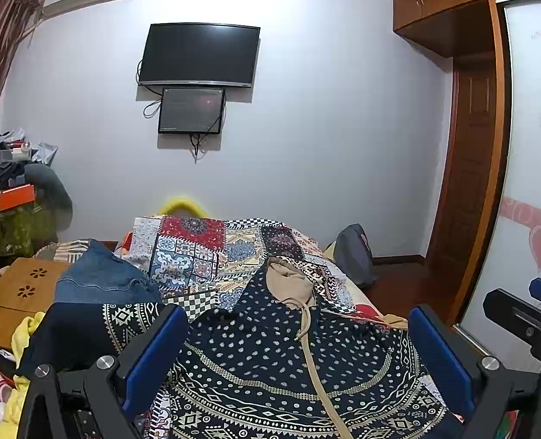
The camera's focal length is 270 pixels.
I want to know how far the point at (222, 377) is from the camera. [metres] 0.38
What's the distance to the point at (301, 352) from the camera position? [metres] 0.45
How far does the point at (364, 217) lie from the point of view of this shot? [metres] 2.02
